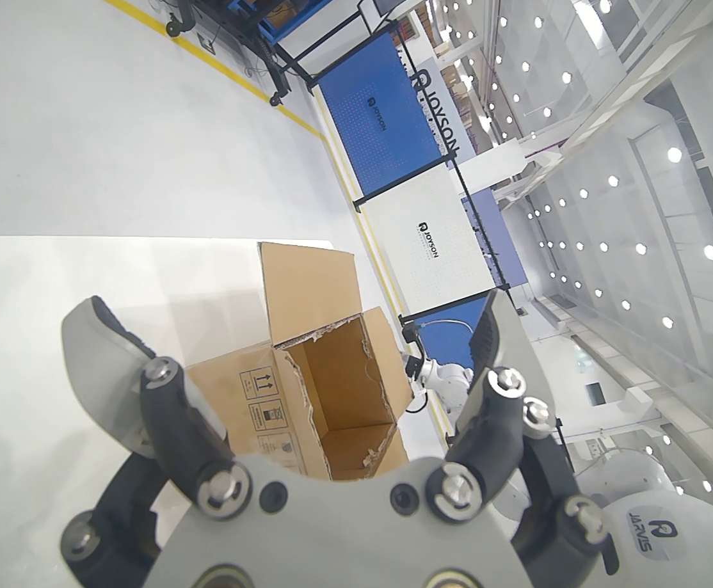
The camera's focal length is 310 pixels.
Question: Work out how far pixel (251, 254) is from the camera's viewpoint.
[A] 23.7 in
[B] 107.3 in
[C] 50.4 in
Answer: A

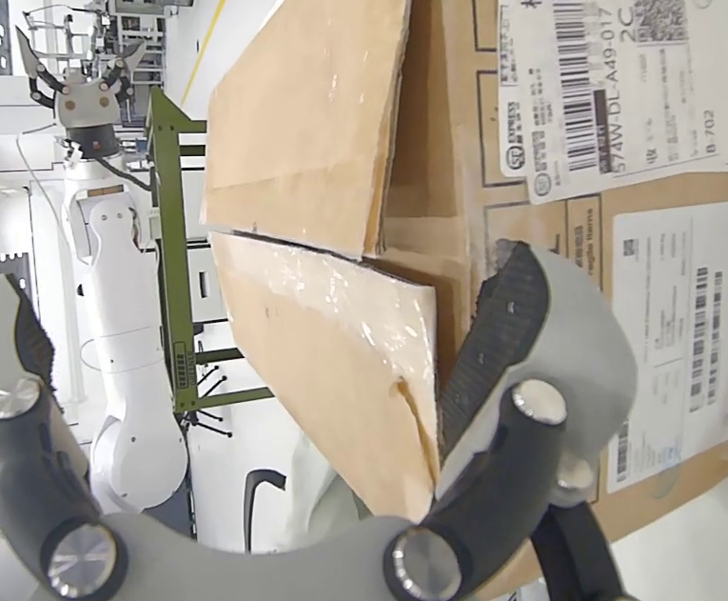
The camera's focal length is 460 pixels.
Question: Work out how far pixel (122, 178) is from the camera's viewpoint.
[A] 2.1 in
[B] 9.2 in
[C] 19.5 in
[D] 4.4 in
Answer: C

